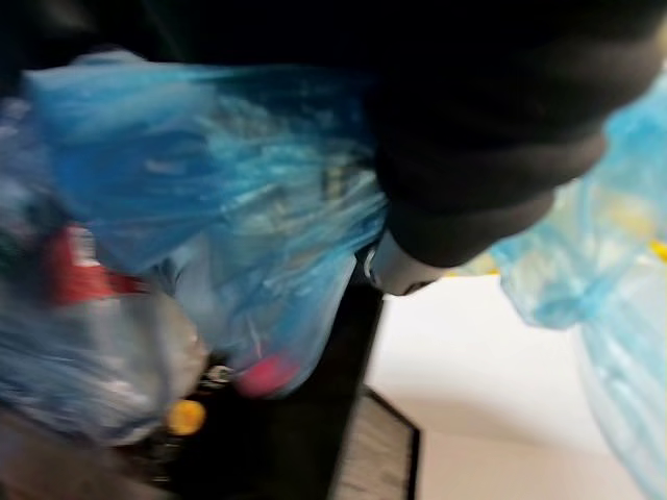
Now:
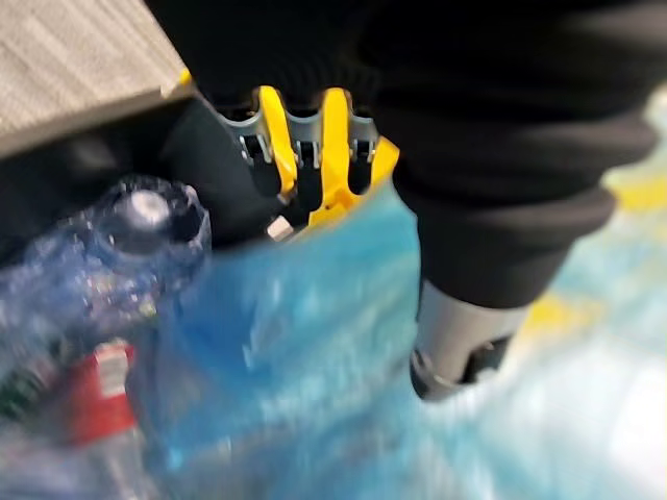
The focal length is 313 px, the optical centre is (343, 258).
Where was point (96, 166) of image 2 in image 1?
[85, 26]
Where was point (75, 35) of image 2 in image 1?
out of view
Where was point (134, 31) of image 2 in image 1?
out of view
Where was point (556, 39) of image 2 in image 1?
on the gripper
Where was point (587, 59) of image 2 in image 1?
on the gripper
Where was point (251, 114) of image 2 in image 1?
on the gripper
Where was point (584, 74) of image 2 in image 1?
on the gripper
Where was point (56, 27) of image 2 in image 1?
out of view
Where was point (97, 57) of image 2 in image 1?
out of view
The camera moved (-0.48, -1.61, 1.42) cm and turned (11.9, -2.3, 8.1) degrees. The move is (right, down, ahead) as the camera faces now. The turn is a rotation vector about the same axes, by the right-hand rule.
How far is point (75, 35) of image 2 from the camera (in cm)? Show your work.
Match in image 1: out of view, so can't triangulate
Depth ≈ 58.7 cm
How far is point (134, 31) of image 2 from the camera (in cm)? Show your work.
Match in image 1: out of view, so can't triangulate
Depth ≈ 69.2 cm
